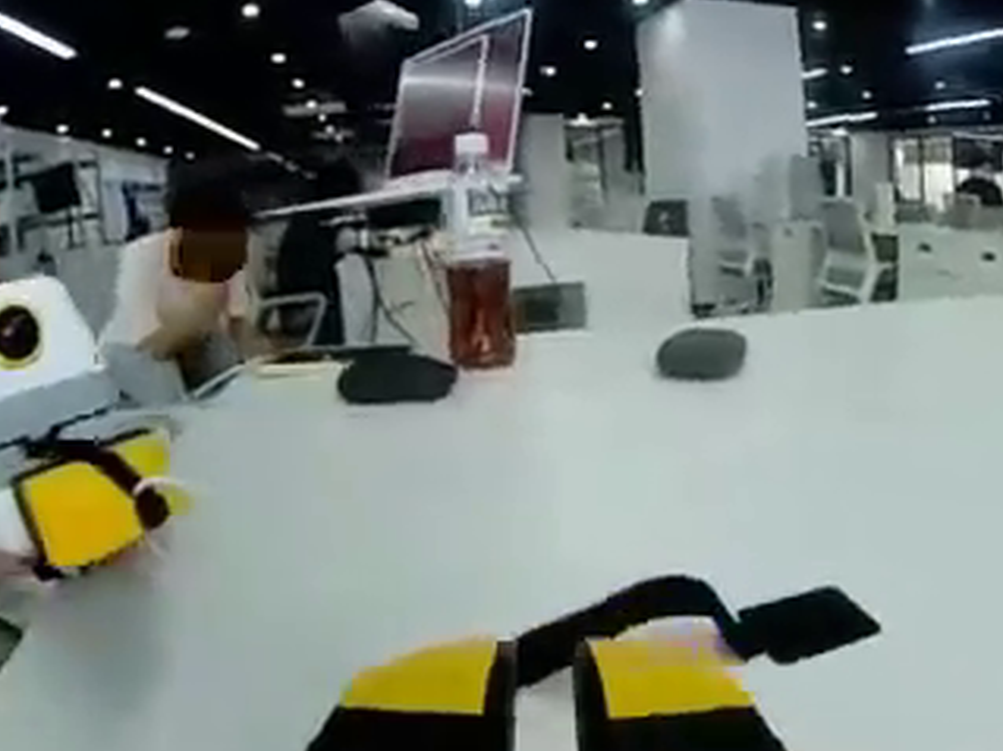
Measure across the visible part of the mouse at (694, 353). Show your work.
Actual size ≈ 7.6 cm
Endpoints: (658, 353), (743, 353)
Size in the image = 743 - 658 = 85 px
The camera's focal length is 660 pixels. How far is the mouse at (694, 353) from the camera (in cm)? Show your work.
Distance = focal length × actual size / size in the image = 660 × 7.6 / 85 = 59.0 cm
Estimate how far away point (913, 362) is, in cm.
54.7
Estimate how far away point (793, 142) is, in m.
4.54
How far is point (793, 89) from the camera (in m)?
4.51
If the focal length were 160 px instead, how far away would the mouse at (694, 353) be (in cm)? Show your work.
Distance = focal length × actual size / size in the image = 160 × 7.6 / 85 = 14.3 cm
